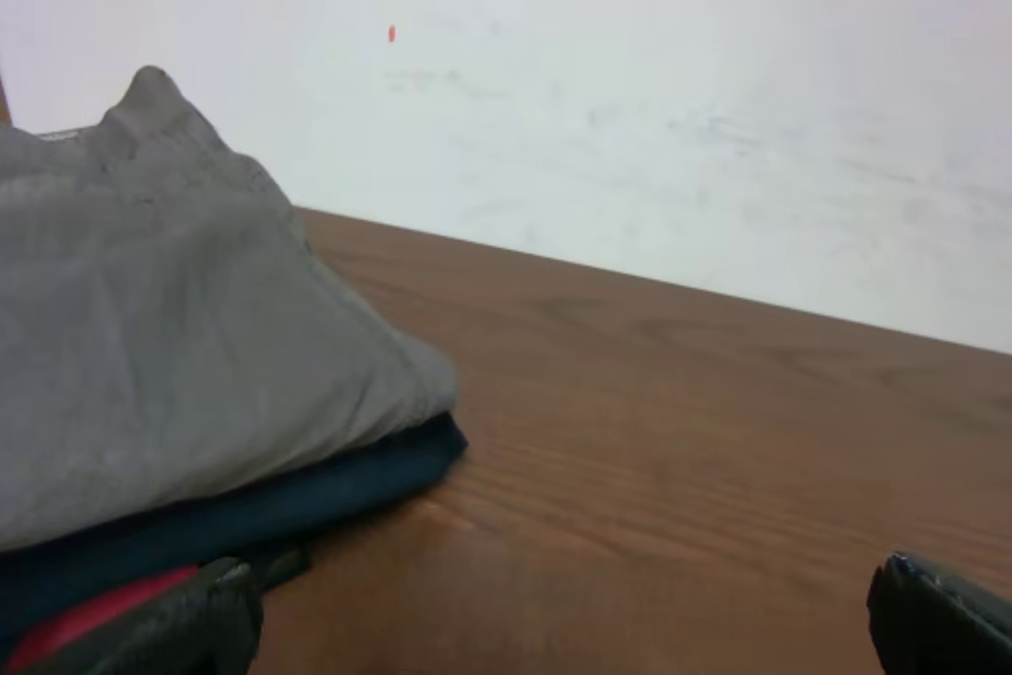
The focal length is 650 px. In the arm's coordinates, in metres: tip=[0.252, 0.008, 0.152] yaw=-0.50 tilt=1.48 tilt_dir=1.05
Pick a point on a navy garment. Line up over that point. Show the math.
Navy garment: at (10, 590)
Spot straight below the gripper: below the picture
Gap right in the picture ≈ -0.129 m
Gap up in the picture ≈ 0.048 m
Picture right, in the arm's axes = (cos(yaw), sin(yaw)) = (cos(-0.50), sin(-0.50)) = (0.878, -0.479)
Picture up, in the arm's axes = (-sin(yaw), cos(yaw)) = (0.479, 0.878)
Move = gap right × picture right + gap up × picture up = -0.129 × (0.878, -0.479) + 0.048 × (0.479, 0.878) = (-0.090, 0.104) m
Target = tip + move = (0.252, 0.008) + (-0.090, 0.104) = (0.162, 0.112) m
Distance to move = √((-0.090)² + 0.104²) = 0.138 m
Lined up before the move (within 0.02 m)? 0.138 ≥ 0.02, so no
